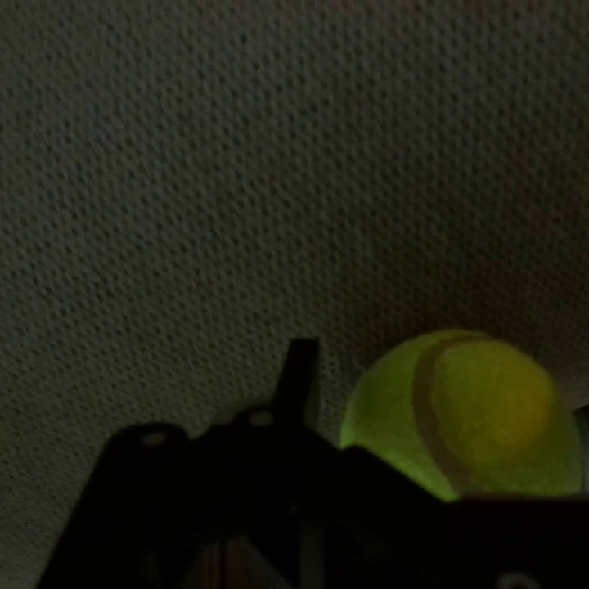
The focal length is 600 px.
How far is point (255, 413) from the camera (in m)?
0.115
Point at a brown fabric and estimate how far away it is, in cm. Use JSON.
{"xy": [161, 185], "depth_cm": 15.0}
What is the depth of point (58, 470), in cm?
19.4
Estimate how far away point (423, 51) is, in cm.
13.9
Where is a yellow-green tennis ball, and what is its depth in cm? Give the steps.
Pixel: (460, 415)
Edge pixels: (345, 418), (568, 410)
Size in pixels = √((568 - 345)² + (418 - 410)²) = 223 px
True size ≈ 5.6 cm
Depth = focal length · true size / size in pixels = 600 · 5.6 / 223 = 15.1 cm
